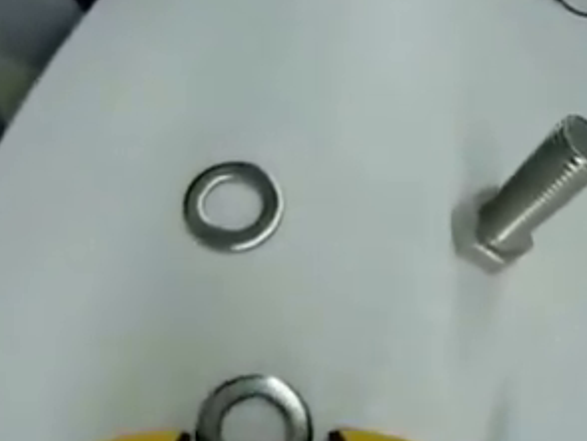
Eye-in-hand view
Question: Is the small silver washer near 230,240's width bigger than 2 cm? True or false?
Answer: True

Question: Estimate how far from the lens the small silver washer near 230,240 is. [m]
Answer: 0.149 m.

